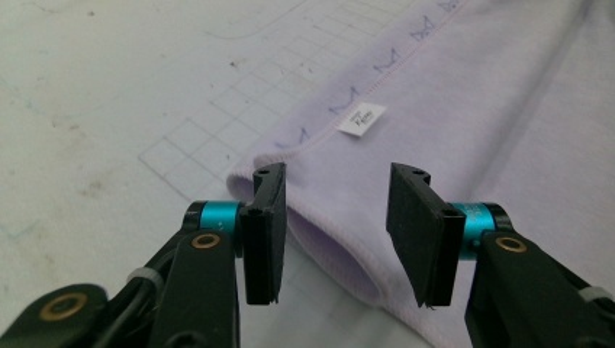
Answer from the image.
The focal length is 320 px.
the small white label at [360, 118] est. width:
2cm
